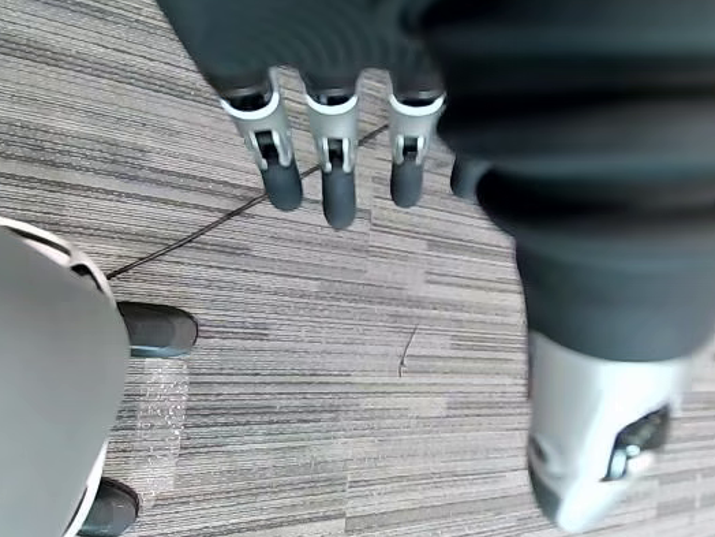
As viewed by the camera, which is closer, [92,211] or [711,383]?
[92,211]

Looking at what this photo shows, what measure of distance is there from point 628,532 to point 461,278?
2.516ft

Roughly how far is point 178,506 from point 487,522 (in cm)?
54.8

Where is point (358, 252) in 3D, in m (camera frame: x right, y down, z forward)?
(0.002, -0.027, 0.679)

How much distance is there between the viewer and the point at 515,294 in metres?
0.811

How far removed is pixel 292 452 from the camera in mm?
613

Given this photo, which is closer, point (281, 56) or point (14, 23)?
point (281, 56)

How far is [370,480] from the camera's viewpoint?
65.9cm

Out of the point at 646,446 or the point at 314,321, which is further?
the point at 314,321

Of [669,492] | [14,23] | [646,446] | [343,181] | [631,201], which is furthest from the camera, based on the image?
[669,492]

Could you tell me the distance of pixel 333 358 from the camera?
649mm

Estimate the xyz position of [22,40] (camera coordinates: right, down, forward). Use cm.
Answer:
(-39.1, -26.5, 51.7)

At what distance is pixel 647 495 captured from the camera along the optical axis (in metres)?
0.958

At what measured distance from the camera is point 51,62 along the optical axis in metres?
0.527

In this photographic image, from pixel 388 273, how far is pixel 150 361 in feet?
1.221

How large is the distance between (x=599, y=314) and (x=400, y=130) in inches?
4.23

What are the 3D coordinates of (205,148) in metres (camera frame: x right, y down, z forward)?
(-0.208, -0.164, 0.591)

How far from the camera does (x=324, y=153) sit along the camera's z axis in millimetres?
165

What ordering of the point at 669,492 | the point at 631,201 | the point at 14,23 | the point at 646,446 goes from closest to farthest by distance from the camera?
the point at 631,201
the point at 646,446
the point at 14,23
the point at 669,492

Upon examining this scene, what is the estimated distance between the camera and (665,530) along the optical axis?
0.983 m

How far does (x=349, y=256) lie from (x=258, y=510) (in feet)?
1.310

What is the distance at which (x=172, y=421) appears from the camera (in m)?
0.554

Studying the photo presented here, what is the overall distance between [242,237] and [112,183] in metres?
0.166
